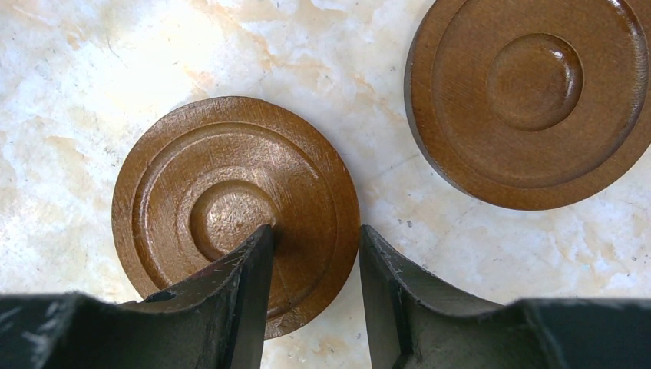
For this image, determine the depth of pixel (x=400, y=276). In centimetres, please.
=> 8.9
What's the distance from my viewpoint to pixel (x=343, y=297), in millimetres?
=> 160
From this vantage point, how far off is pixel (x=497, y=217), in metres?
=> 0.155
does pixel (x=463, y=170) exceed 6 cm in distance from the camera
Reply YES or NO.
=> YES.
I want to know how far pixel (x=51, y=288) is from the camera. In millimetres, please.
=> 160
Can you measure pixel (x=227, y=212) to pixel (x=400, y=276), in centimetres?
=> 8.8
